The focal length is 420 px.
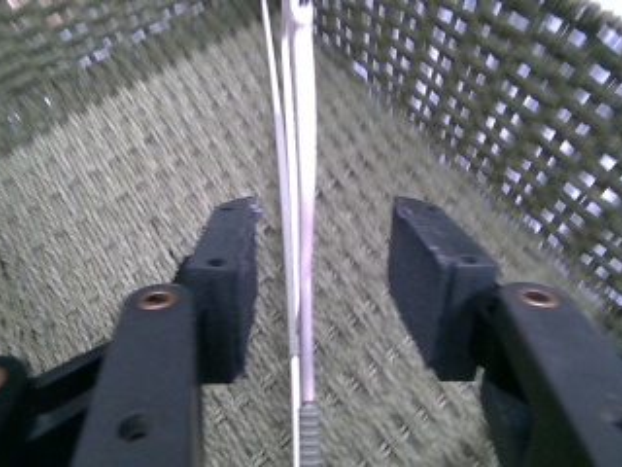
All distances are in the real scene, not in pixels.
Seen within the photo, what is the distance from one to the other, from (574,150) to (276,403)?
181 millimetres

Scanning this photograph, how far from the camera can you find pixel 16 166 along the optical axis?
26.0 cm

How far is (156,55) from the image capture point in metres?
0.301

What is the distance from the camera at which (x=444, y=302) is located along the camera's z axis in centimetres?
8.3

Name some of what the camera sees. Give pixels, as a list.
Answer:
- white rod [302, 146]

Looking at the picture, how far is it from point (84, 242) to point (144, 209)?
0.126 feet

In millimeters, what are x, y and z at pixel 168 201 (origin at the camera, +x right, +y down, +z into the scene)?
(-86, -19, 250)

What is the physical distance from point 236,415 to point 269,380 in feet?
0.073

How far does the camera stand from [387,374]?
0.210m

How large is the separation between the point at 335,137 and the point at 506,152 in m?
0.101

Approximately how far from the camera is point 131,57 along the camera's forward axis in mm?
299

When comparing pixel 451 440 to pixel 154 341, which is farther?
pixel 451 440

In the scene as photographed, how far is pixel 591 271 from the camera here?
225 mm

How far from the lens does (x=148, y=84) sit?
289 millimetres

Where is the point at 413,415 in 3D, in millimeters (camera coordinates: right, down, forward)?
(48, 86, 202)

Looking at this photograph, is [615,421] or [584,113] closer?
[615,421]

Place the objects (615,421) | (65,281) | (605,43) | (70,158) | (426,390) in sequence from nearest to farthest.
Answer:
1. (615,421)
2. (605,43)
3. (426,390)
4. (65,281)
5. (70,158)

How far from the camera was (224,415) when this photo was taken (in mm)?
201
